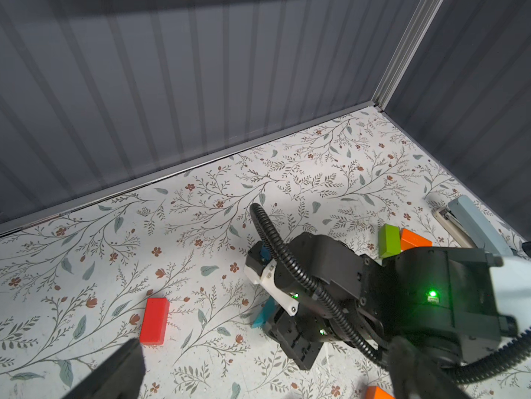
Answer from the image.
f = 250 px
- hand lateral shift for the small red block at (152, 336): left 161 mm
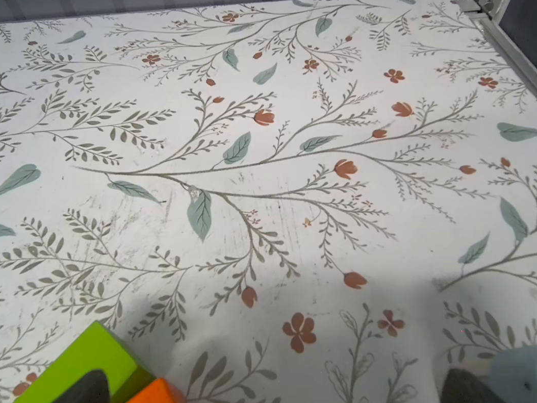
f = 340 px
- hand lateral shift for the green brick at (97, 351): left 75 mm
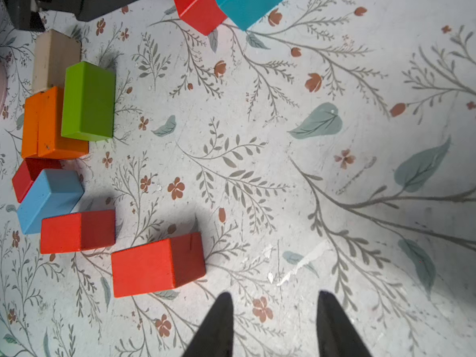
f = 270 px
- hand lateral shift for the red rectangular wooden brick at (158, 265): left 78 mm
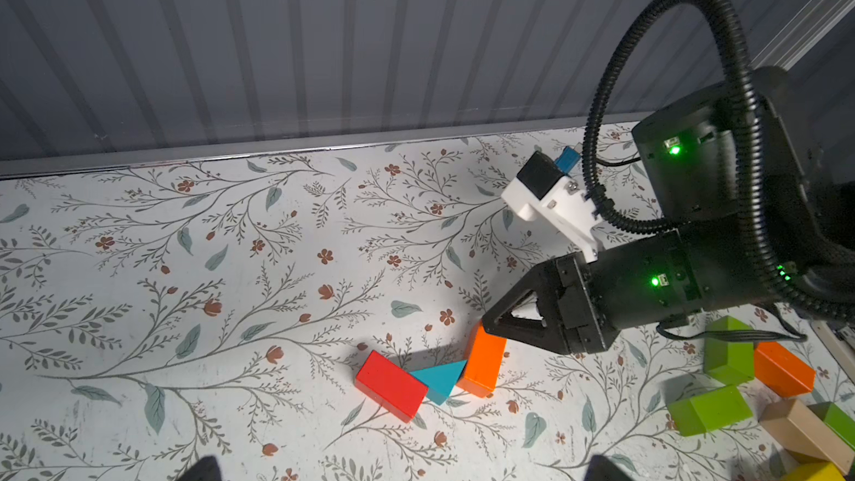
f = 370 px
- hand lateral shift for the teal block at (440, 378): right 34 mm
